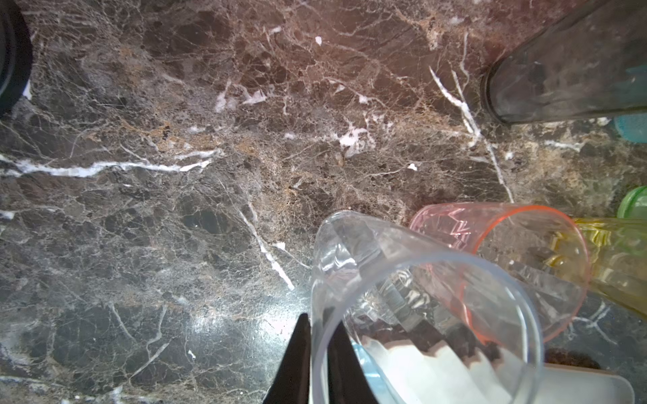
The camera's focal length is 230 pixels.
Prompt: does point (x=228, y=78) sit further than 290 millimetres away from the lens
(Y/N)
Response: N.

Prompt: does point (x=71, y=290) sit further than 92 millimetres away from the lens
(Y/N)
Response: Y.

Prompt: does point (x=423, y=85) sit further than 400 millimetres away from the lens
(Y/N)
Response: N.

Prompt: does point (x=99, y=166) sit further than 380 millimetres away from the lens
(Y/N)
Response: N.

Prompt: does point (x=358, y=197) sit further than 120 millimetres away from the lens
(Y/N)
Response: Y.

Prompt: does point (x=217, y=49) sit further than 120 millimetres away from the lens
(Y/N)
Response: Y.

